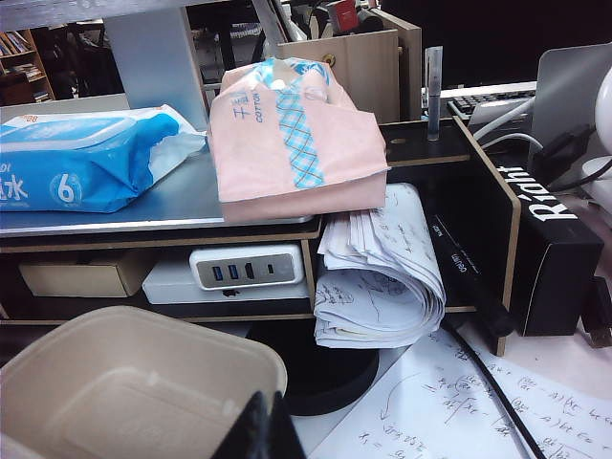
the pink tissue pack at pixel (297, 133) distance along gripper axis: 20cm
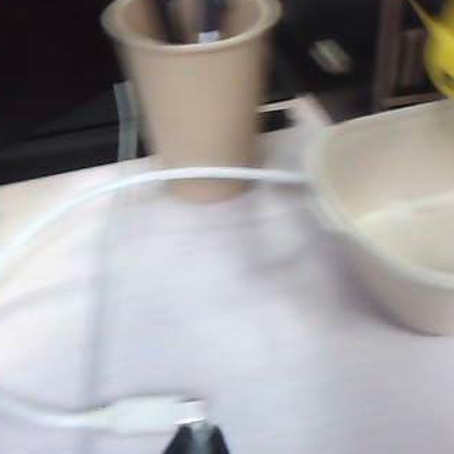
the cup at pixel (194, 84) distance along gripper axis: 20cm
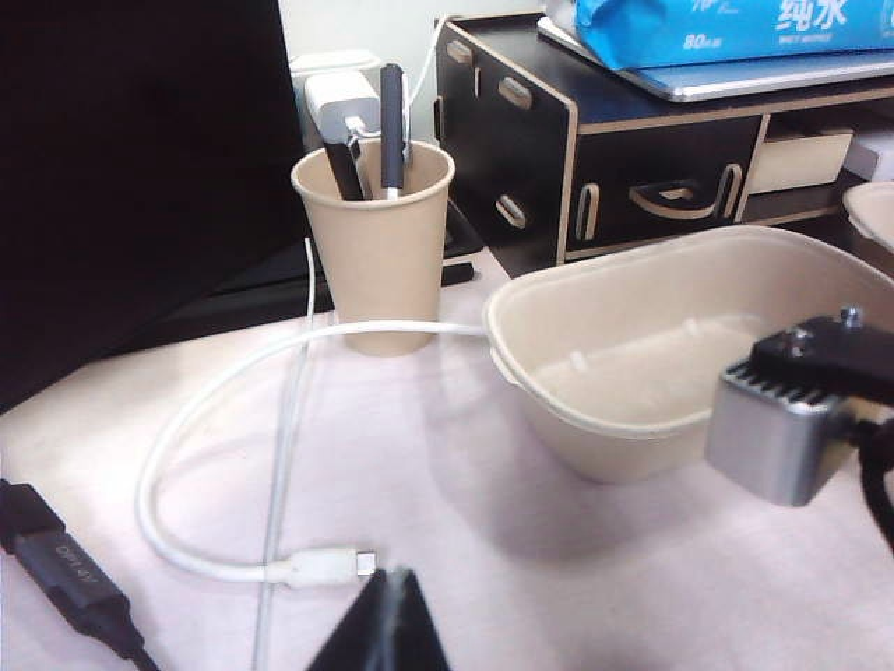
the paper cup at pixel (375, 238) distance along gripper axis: 20cm
